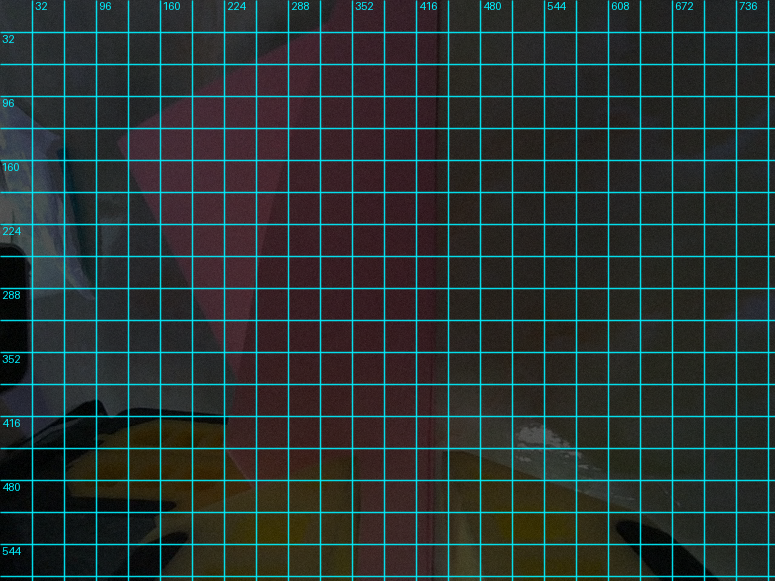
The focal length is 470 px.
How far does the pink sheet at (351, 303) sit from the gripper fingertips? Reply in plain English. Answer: Straight-line range from the fingertips to the pink sheet at (351, 303): 0.040 m.
